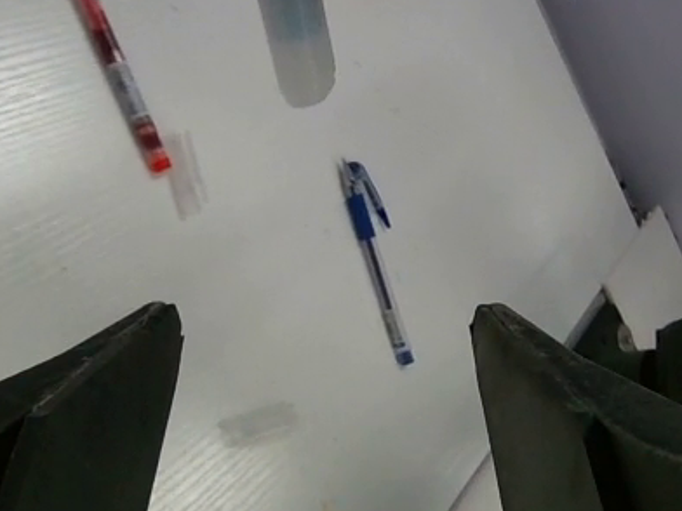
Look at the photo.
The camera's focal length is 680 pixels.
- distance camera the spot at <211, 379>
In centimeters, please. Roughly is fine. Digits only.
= 34
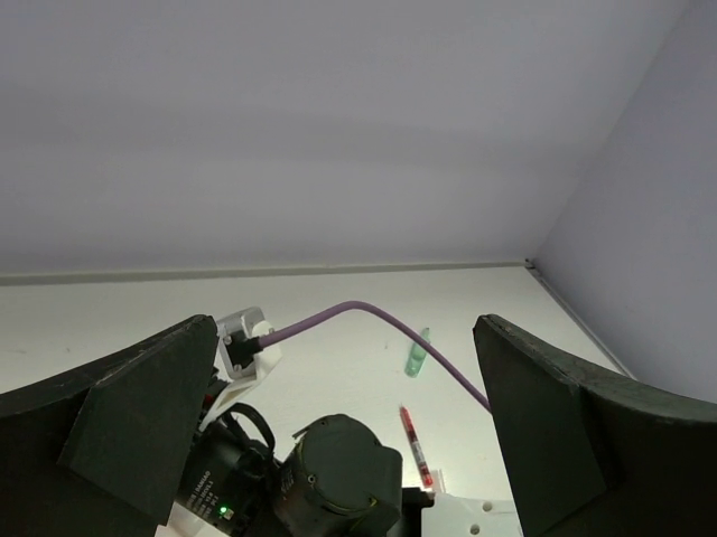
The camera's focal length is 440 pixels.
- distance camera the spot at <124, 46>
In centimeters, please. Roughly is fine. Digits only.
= 54
